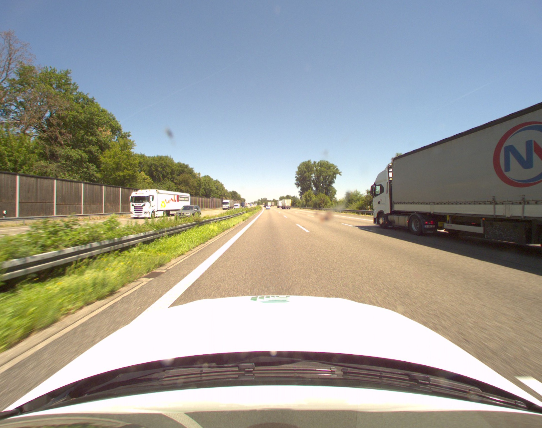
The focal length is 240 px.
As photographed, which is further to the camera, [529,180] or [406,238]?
[406,238]

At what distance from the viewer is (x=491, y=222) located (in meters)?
8.47

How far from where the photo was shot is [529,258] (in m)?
6.66

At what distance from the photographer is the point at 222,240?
35.6ft

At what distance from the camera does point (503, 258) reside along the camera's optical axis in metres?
6.62

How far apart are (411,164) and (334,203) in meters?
60.0

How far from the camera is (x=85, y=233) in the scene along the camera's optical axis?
18.2ft

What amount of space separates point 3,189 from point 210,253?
2657 centimetres

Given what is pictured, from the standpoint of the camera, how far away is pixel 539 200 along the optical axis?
21.2ft

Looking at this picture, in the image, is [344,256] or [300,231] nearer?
[344,256]

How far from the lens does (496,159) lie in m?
7.62

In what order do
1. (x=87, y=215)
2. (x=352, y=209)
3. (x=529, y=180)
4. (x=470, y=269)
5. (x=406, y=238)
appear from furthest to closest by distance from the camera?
(x=352, y=209)
(x=87, y=215)
(x=406, y=238)
(x=529, y=180)
(x=470, y=269)

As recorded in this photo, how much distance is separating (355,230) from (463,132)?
6.89 metres

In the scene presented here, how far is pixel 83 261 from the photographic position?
5.41 m

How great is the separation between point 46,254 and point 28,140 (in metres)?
30.1

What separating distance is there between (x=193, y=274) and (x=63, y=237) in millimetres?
2788

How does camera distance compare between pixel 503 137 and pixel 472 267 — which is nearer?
pixel 472 267

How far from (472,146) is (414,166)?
333 centimetres

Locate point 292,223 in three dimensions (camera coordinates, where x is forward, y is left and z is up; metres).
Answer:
(21.11, -1.86, -0.77)

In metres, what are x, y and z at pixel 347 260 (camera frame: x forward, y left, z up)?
(6.69, -2.07, -1.23)

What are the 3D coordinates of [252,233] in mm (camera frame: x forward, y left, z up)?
(13761, 1059, -1071)

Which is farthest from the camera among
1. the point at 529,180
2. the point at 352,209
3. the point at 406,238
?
the point at 352,209

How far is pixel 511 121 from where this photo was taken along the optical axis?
705 centimetres
